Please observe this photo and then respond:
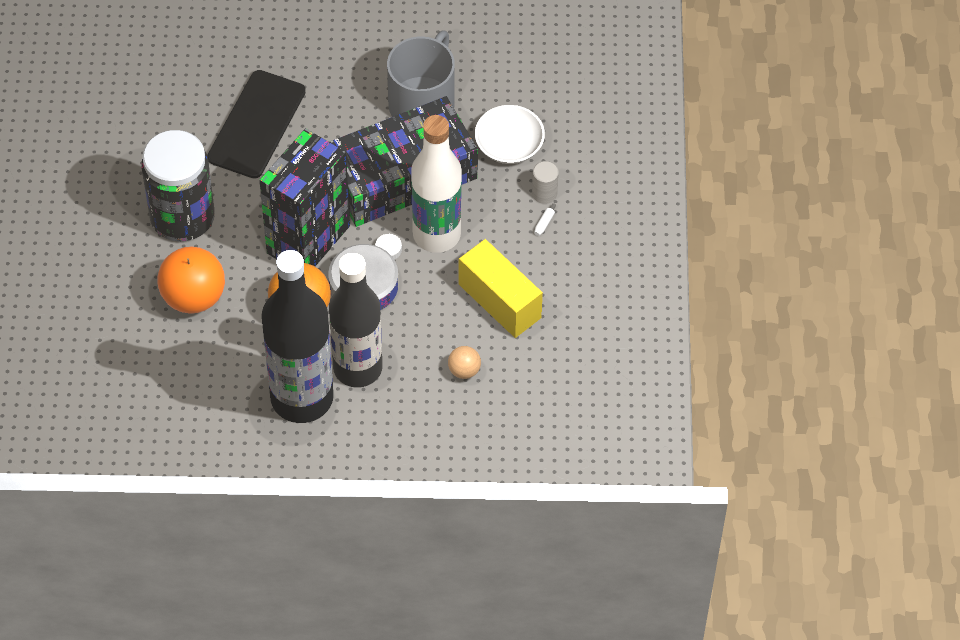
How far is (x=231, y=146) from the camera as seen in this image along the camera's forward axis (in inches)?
142.36

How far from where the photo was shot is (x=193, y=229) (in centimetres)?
352.8

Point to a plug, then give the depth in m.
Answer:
(544,220), 3.558 m

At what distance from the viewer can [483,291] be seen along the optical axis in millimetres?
3472

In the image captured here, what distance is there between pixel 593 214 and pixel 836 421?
97.6 cm

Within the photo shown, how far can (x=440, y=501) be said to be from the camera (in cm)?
303.9

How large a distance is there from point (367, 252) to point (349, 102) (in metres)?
0.25

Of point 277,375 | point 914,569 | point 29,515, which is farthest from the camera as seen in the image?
point 914,569

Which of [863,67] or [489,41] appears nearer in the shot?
[489,41]

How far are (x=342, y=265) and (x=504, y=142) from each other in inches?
17.39

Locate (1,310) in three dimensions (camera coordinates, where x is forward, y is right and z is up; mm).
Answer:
(3497, -584, 12)

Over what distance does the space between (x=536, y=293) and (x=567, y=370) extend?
10.2 cm

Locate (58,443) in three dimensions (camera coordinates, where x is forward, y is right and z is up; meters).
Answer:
(3.403, -0.500, -0.147)

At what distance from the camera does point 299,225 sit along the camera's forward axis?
11.249ft

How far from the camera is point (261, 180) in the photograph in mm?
3402

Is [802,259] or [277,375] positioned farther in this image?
[802,259]

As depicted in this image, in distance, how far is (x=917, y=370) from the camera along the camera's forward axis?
4.46 meters

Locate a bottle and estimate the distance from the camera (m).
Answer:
(436, 190), 3.428 m

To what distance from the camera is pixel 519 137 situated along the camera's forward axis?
11.917 feet
